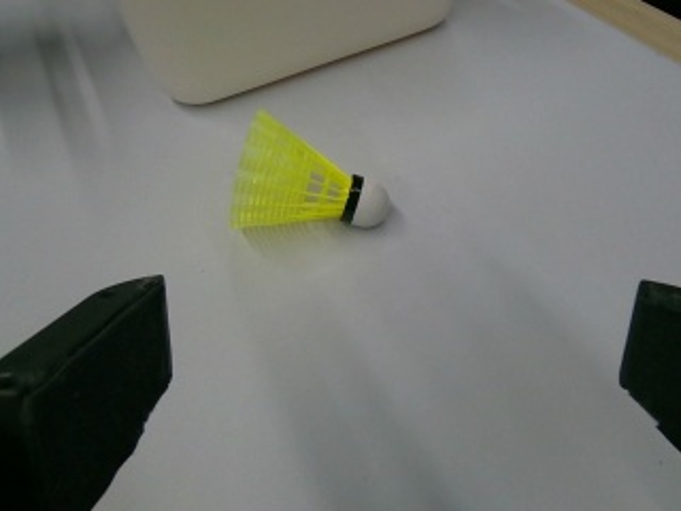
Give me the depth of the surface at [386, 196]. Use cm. About 25.2 cm.
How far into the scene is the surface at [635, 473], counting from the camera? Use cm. About 17.9 cm.
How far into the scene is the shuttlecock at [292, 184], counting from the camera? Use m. About 0.233 m.
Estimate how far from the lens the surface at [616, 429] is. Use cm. About 18.9 cm.
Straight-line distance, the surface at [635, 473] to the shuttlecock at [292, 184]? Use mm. About 193 mm.
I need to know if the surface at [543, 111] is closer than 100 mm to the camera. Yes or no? No.
